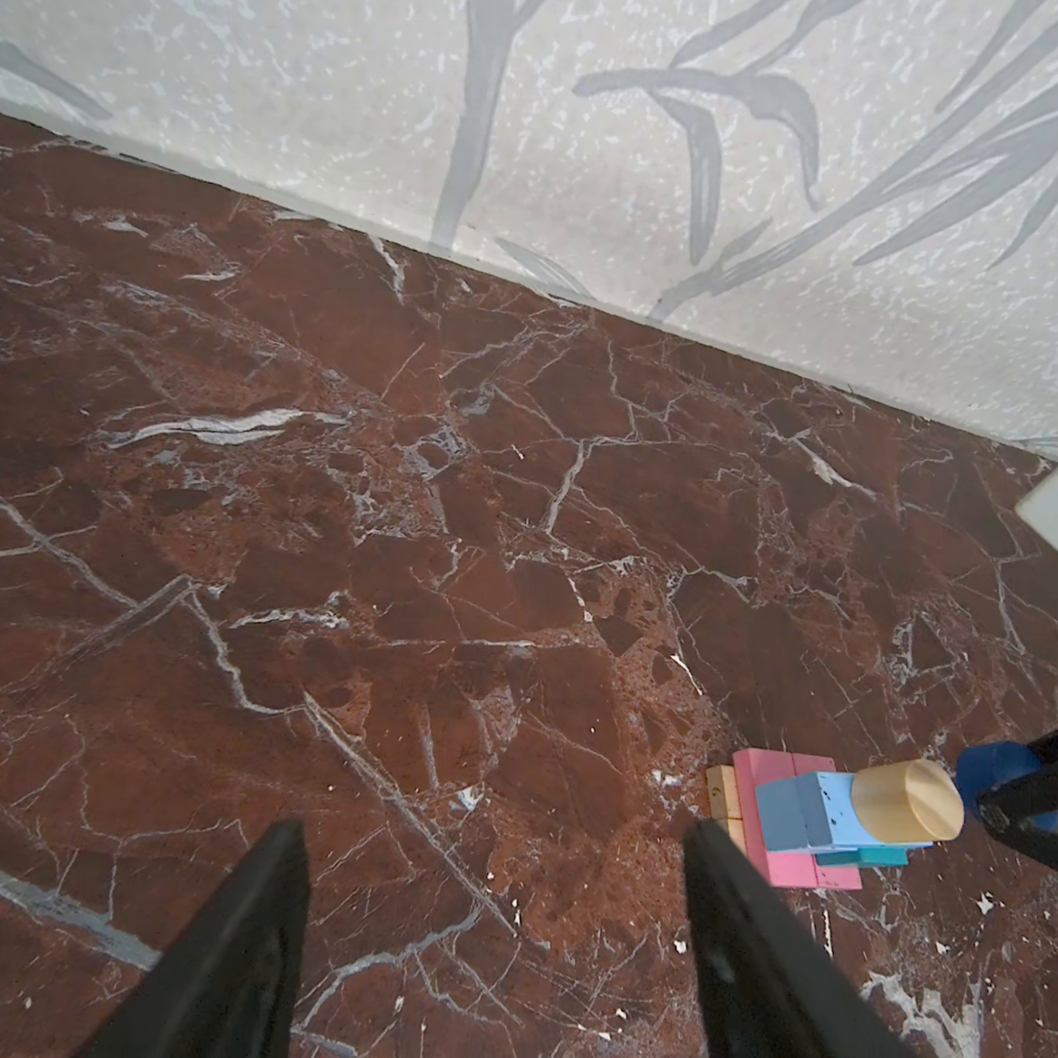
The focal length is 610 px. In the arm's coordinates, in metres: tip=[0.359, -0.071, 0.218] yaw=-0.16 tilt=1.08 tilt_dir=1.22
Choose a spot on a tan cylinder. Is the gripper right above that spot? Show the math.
Tan cylinder: pixel (904, 794)
Going straight down, the gripper lands at: (326, 916)
Offset right in the picture ≈ 0.221 m
Offset up in the picture ≈ 0.039 m
Picture right, in the arm's axes = (cos(yaw), sin(yaw)) = (cos(-0.16), sin(-0.16)) = (0.987, -0.159)
Picture up, in the arm's axes = (-sin(yaw), cos(yaw)) = (0.159, 0.987)
Move = offset right · picture right + offset up · picture up = 0.221 · (0.987, -0.159) + 0.039 · (0.159, 0.987) = (0.224, 0.003) m
Goal = tip + move = (0.359, -0.071) + (0.224, 0.003) = (0.583, -0.068) m
Length of the move = √(0.224² + 0.003²) = 0.224 m
Lined up (within 0.02 m)? 0.224 ≥ 0.02, so no
